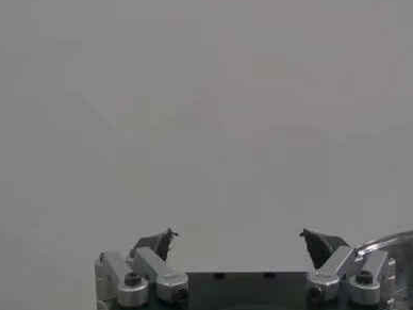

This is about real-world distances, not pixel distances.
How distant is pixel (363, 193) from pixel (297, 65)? The distance is about 25.9 cm.
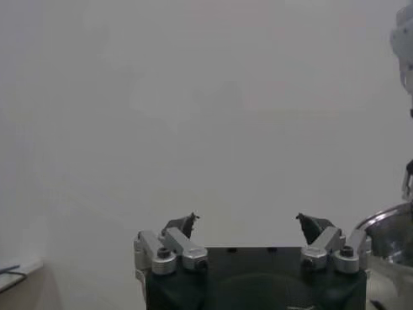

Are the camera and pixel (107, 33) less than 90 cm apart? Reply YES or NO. YES
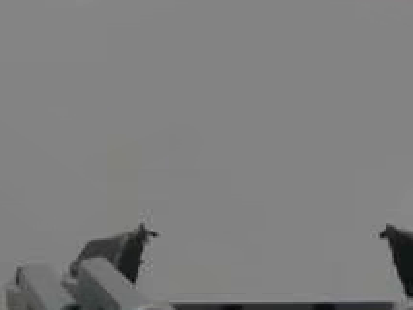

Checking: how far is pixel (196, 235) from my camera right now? Depth: 68.1 cm.
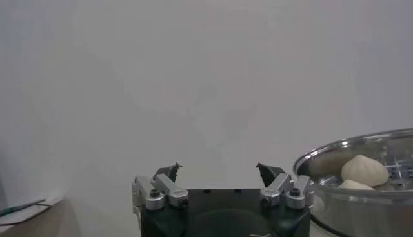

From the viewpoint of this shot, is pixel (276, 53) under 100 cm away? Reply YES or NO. YES
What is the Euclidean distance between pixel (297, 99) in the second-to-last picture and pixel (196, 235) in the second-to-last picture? Somewhere around 17.7 cm.
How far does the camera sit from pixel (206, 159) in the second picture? Approximately 64.4 cm.
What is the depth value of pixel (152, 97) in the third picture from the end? 65.1 cm or so.
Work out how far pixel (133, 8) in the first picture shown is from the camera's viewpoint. Roughly 62.2 cm from the viewpoint.
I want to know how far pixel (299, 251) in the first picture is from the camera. Pixel (299, 251) in the first picture sits about 63.6 cm away.
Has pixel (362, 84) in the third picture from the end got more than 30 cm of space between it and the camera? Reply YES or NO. YES
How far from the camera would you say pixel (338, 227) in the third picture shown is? The camera is 66.9 cm from pixel (338, 227) in the third picture shown.
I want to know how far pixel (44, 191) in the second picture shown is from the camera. Roughly 69.5 cm from the viewpoint.
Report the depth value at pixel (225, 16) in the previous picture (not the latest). Pixel (225, 16) in the previous picture (not the latest) sits about 63.6 cm away.
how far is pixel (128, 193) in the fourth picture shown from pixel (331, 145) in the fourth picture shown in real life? ~59.6 cm
